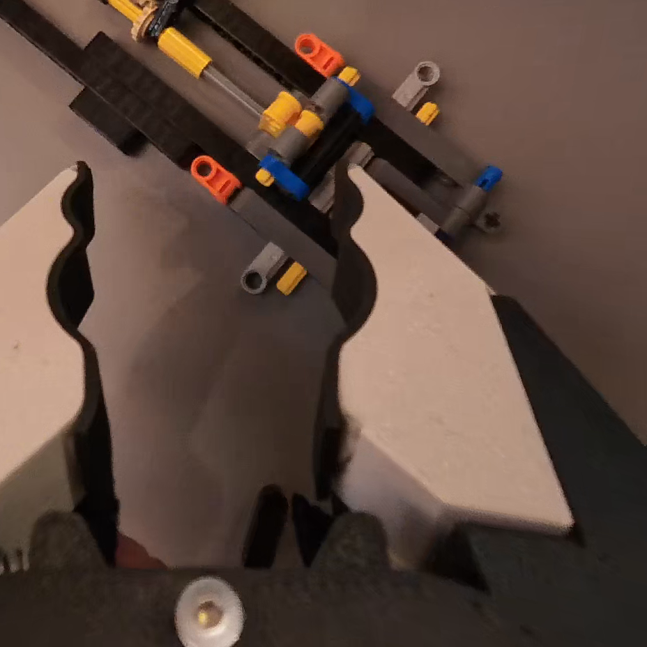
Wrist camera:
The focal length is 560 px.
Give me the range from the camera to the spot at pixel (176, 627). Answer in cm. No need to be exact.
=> 5 centimeters
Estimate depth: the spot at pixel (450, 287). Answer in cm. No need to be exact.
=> 10 centimeters
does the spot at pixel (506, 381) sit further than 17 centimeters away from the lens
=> no
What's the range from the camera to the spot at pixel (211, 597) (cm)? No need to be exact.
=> 6 centimeters
